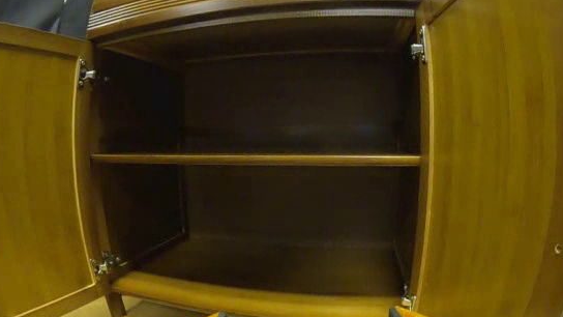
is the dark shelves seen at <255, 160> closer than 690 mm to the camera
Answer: Yes.
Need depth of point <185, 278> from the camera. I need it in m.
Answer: 0.601 m from the camera.
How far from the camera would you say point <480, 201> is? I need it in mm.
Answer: Somewhere near 230 mm.
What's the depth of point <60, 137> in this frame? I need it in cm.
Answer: Roughly 47.0 cm from the viewpoint.
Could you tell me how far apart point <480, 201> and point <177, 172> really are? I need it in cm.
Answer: Just about 74.8 cm.
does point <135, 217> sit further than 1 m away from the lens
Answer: No.
